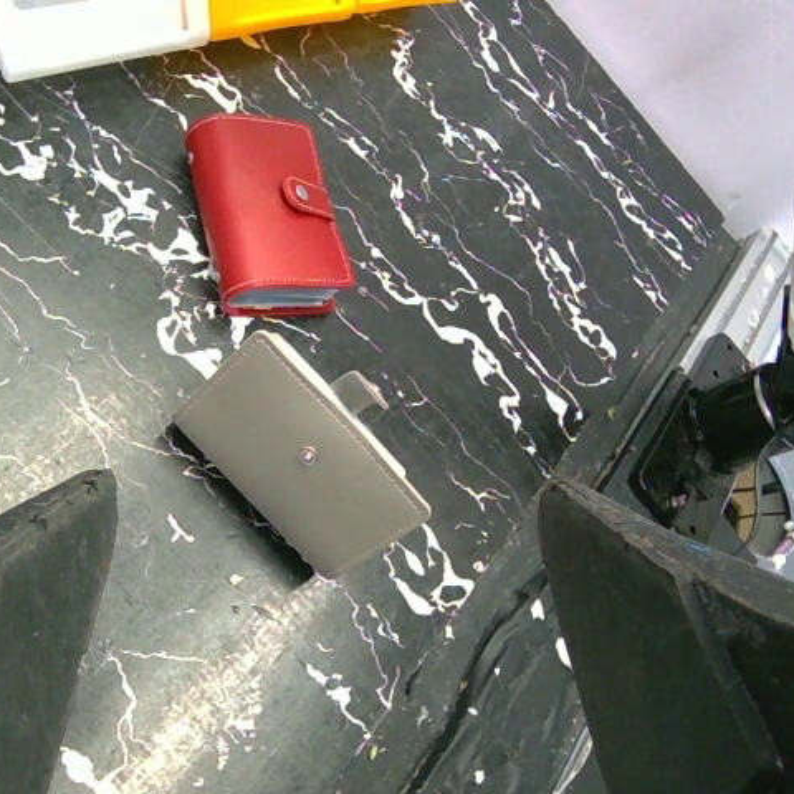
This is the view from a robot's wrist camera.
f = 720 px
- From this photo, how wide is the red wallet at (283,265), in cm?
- roughly 6.9 centimeters
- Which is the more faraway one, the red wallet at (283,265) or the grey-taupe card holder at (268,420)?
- the red wallet
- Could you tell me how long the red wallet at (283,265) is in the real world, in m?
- roughly 0.110 meters
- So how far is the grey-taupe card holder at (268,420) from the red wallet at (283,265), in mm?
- roughly 98 millimeters
